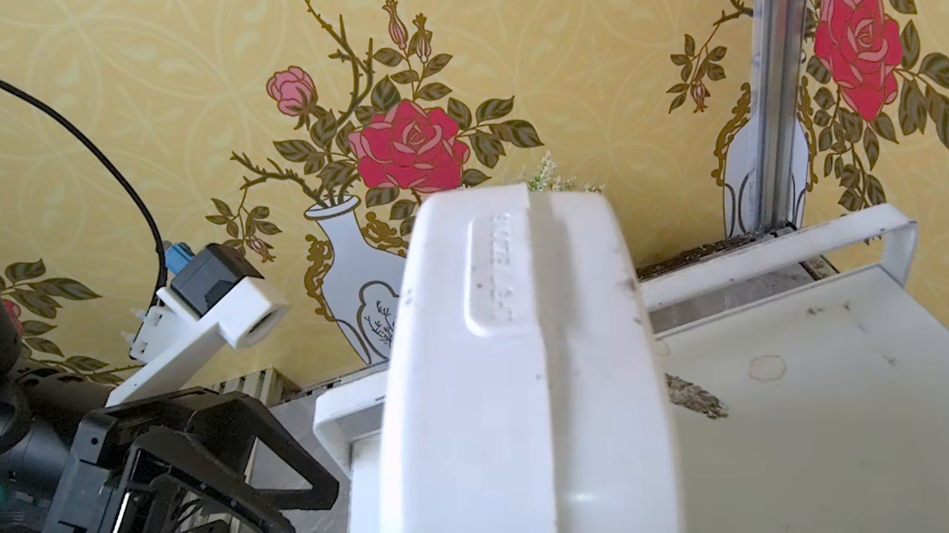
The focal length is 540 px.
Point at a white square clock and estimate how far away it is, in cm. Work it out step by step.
Location: (530, 469)
Edge pixels: (380, 467), (679, 467)
Span in the image = 679 - 380 = 299 px
True span: about 3.8 cm
Distance = focal length * true span / span in the image = 540 * 3.8 / 299 = 6.9 cm
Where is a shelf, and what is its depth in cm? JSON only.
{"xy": [905, 487], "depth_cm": 14.1}
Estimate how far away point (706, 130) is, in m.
0.694
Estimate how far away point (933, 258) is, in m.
0.526
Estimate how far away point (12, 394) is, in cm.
25.4
